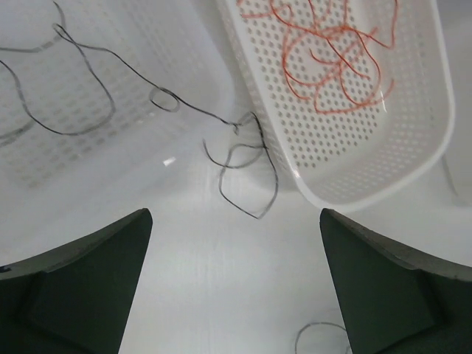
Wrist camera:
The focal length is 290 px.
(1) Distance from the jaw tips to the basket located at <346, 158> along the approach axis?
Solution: 208 millimetres
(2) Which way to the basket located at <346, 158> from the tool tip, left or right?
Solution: Right
